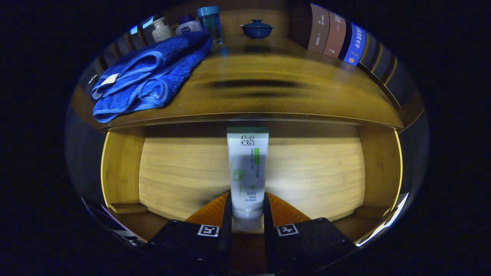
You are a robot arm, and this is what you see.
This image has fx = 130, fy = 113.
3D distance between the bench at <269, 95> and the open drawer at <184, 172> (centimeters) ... 19.9
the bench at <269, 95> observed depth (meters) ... 0.094
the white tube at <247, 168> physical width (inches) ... 1.3
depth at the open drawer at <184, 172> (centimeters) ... 20.0
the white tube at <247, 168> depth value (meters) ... 0.107
